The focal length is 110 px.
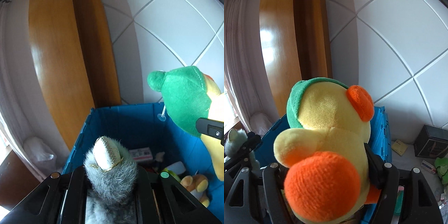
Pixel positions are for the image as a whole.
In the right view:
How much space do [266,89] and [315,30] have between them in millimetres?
870

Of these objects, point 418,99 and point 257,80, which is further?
point 257,80

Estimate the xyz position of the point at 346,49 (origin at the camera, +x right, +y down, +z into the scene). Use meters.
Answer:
(0.057, -0.323, 0.481)

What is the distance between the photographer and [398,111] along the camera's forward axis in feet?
1.793

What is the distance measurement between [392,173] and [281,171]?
90 millimetres

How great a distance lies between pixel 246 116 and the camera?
83.0cm

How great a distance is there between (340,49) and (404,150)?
0.710 meters

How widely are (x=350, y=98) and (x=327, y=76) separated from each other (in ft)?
1.377

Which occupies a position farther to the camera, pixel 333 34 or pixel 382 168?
pixel 333 34

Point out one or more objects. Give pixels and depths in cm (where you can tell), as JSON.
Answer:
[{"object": "dark box", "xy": [434, 142]}, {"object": "crate", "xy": [380, 131], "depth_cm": 32.8}, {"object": "yellow plush", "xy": [331, 131], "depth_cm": 8.3}, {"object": "grey plush", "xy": [234, 141]}]

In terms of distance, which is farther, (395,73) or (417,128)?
(417,128)

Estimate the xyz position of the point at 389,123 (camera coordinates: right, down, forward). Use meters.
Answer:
(0.338, 0.070, 0.610)

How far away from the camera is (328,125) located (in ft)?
0.283

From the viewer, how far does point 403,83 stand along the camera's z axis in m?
0.461

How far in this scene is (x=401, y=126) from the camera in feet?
1.914

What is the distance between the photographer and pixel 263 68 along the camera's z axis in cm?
80.0

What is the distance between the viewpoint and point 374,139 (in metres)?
0.404

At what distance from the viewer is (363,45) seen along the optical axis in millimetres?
440
